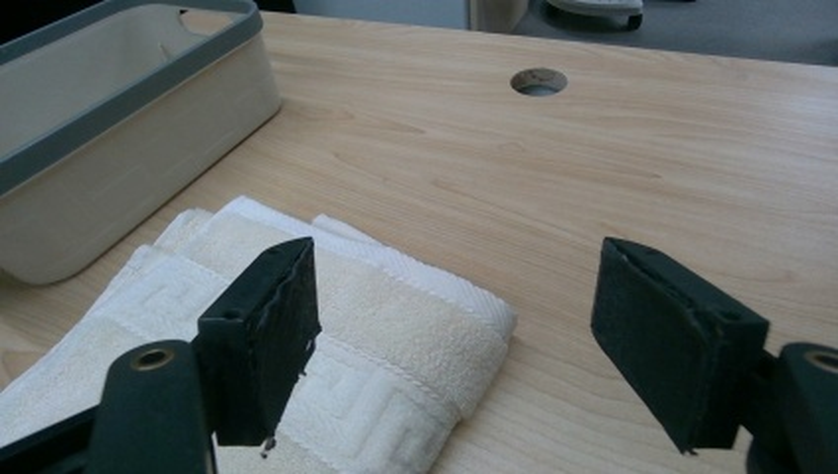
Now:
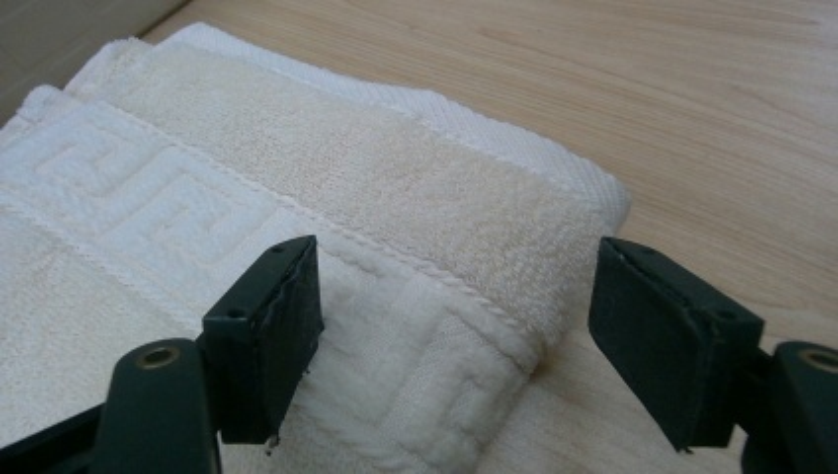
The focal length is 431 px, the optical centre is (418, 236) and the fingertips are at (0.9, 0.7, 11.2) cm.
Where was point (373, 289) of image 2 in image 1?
[353, 377]
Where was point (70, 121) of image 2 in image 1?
[162, 270]
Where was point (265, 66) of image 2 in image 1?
[286, 230]
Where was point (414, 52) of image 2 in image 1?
[386, 199]
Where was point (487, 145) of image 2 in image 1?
[423, 284]
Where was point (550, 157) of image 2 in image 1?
[462, 290]
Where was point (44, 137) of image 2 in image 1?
[147, 281]
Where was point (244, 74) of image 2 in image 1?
[273, 236]
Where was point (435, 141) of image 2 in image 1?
[392, 283]
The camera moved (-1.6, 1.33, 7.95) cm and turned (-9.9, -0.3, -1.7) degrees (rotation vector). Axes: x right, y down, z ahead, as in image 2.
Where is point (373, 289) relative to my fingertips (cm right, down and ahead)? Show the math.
Same point in image 1: (353, 377)
Lens distortion: small
With the camera's turn undone = (353, 377) rotated by (9.9, 0.3, 1.7) degrees = (355, 296)
Disparity in x = 355 - 373 = -18 px
Pixels from centre = 355 - 418 = -63 px
Depth = (focal length * move right - pixels from centre * move ahead) / disparity = (431 * (-1.6) - (-63) * 7.95) / (-18) = (-689.6 - (-500.85)) / (-18) = -188.75 / (-18) = 10.5 cm
Right of the camera = (x - centre x) * depth / focal length = (373 - 418) * 10.5 / 431 = -1.1 cm
Down from the camera = (y - centre y) * depth / focal length = (289 - 236) * 10.5 / 431 = 1.3 cm
Offset = (right, down, depth) - fingertips = (-1.1, 1.3, 10.5) - (0.9, 0.7, 11.2) = (-2.0, 0.6, -0.7) cm
Between the fingers? yes
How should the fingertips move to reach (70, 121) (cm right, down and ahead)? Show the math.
Same point in image 1: (162, 270)
Lens distortion: small
With the camera's turn undone = (162, 270) rotated by (9.9, 0.3, 1.7) degrees = (165, 188)
Disparity in x = 165 - 70 = 95 px
Pixels from centre = 165 - 418 = -253 px
Depth = (focal length * move right - pixels from centre * move ahead) / disparity = (431 * (-1.6) - (-253) * 7.95) / 95 = (-689.6 - (-2011.35)) / 95 = 1321.75 / 95 = 13.9 cm
Right of the camera ≈ -11.4 cm
Down from the camera ≈ -3.8 cm
Offset = (right, down, depth) - fingertips = (-11.4, -3.8, 13.9) - (0.9, 0.7, 11.2) = (-12.3, -4.5, 2.7) cm
Between the fingers? no
